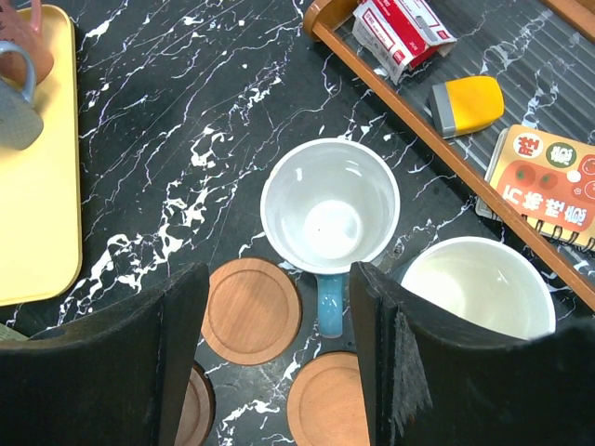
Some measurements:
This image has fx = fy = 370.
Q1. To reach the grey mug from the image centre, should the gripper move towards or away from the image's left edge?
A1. towards

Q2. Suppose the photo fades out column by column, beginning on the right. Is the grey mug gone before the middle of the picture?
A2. no

